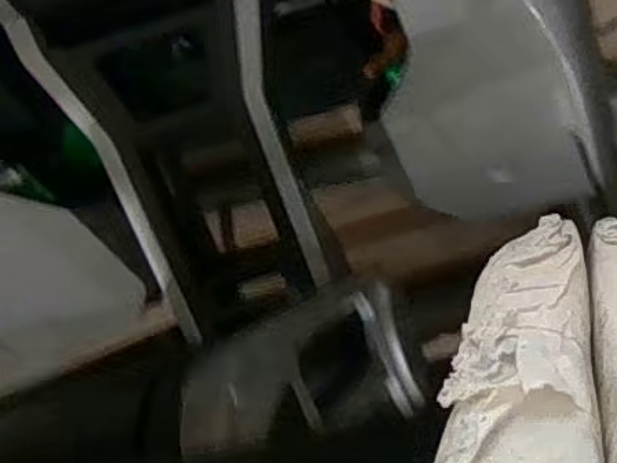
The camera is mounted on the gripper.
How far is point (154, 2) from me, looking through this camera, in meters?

0.630 meters.

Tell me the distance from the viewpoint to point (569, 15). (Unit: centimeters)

65.8 centimeters.

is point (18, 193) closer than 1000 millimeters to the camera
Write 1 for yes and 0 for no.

1

